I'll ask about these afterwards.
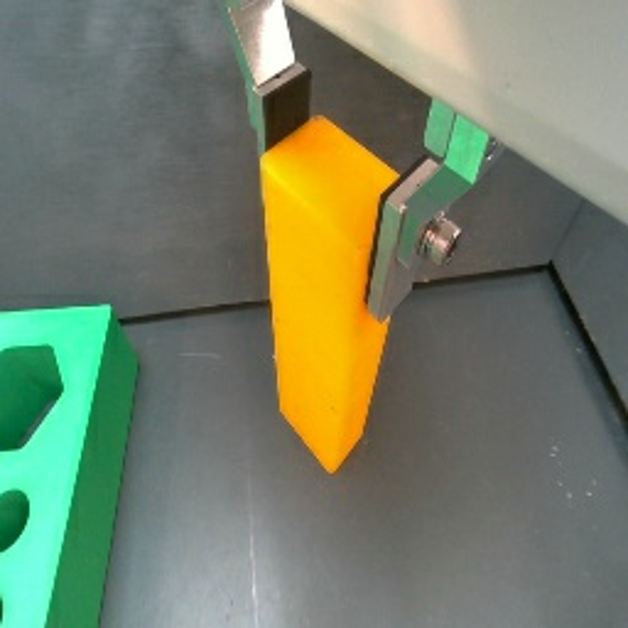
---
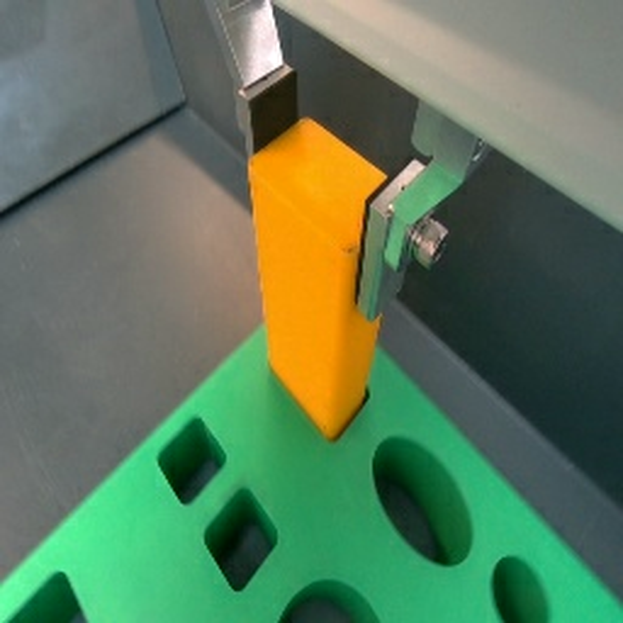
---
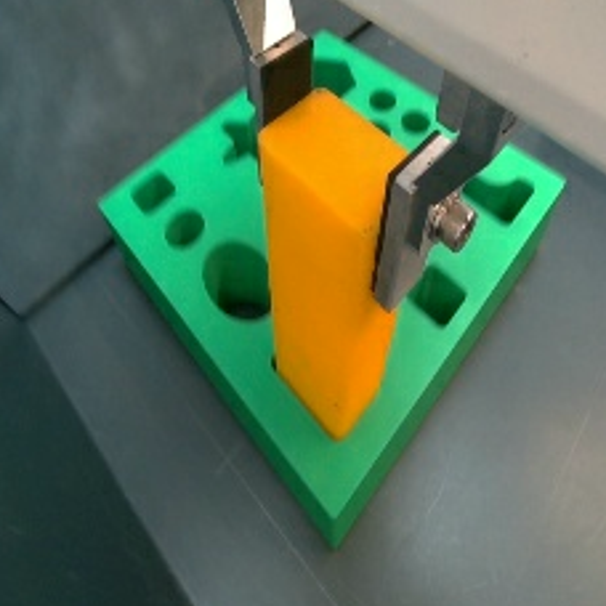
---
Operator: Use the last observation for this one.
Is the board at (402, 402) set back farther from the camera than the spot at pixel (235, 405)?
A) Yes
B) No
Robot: B)
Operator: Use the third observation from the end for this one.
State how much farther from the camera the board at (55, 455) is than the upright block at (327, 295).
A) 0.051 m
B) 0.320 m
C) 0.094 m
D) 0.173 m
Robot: A)
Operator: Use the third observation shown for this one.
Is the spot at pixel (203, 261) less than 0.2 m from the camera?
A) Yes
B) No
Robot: B)
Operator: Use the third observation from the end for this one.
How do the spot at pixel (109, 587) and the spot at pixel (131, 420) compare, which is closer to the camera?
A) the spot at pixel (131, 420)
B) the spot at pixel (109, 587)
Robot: B)
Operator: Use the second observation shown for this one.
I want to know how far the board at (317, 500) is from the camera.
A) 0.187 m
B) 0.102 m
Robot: A)
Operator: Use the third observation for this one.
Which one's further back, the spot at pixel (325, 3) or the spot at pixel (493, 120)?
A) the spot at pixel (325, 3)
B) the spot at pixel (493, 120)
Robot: A)
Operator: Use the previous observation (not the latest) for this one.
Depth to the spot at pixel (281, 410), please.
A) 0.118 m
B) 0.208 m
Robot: B)
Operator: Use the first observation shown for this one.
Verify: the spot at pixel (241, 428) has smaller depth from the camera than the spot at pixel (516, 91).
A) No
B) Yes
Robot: A)
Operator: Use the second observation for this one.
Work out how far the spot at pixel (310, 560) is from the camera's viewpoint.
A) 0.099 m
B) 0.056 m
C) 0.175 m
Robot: C)
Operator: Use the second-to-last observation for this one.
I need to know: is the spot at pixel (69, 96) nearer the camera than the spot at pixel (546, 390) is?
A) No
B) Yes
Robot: A)
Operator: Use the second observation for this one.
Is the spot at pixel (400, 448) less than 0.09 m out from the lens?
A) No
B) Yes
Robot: A)
